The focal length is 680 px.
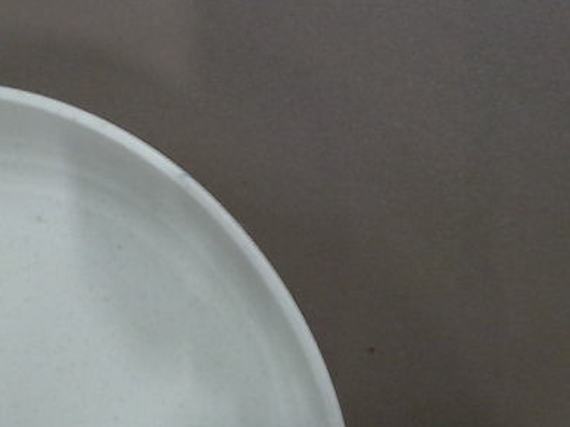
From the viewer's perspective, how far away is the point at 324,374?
6.43 inches

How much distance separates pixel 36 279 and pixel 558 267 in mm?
136

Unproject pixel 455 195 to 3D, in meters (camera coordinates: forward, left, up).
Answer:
(0.173, -0.044, 0.005)

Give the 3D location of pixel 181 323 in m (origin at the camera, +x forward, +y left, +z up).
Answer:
(0.180, 0.027, -0.028)

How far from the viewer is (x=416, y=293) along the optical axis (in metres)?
0.177

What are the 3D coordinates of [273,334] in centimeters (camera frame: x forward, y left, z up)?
(16.8, 0.3, -2.9)

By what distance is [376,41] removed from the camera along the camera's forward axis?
0.172 m

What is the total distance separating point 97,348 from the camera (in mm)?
185

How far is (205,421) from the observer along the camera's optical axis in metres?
0.182

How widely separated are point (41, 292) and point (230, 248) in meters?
0.056

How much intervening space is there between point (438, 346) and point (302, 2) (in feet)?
0.316

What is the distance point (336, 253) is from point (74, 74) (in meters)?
0.087

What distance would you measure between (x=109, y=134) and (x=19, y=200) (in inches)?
1.45

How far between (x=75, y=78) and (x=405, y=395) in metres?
0.122

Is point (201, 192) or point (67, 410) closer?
point (201, 192)

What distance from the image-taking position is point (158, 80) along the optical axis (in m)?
0.183

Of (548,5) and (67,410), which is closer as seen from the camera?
(548,5)

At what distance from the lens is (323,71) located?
17.5 cm

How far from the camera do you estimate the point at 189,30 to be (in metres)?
0.180

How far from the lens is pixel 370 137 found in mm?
175
